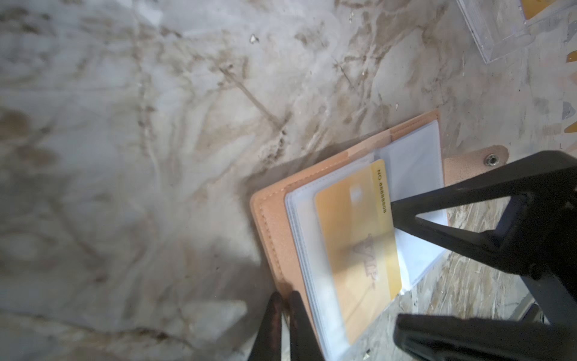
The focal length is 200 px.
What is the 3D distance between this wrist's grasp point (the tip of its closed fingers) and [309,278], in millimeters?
16

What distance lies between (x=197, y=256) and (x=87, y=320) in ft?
0.114

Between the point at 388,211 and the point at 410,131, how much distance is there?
5.7cm

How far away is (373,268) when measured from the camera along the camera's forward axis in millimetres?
123

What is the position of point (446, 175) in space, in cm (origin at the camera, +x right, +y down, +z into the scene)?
(13.6, -1.0, 17.0)

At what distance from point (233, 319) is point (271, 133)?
0.253 ft

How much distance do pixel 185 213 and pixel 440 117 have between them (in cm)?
19.9

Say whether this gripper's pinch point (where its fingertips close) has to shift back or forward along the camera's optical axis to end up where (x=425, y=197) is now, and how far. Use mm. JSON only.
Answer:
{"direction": "forward", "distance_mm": 23}

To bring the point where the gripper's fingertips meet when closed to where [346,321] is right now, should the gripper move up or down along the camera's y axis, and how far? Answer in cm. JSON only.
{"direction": "down", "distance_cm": 2.0}

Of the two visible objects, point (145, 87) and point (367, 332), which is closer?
point (145, 87)

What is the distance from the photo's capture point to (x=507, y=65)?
23.5cm

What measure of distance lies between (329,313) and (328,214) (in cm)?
5.0

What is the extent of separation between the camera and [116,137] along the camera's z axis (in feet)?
0.210

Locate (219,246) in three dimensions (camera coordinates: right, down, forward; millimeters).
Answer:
(-27, 22, 82)

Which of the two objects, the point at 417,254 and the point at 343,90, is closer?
the point at 343,90

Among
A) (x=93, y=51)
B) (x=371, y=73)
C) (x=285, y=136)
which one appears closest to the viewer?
(x=93, y=51)

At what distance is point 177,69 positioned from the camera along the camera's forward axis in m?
0.071

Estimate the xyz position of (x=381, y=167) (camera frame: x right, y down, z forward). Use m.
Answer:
(0.059, -0.012, 0.124)

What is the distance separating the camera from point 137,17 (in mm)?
65

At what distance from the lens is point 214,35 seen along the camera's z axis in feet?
0.252

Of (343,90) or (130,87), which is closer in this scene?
(130,87)

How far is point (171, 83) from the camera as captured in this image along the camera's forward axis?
0.071m

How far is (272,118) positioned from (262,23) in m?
0.037

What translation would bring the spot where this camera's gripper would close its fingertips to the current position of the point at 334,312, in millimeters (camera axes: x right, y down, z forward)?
(27, 12, 15)

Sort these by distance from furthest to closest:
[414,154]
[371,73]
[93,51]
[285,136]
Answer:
[414,154] > [371,73] > [285,136] > [93,51]

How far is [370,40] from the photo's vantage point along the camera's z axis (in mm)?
120

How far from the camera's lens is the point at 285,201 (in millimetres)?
92
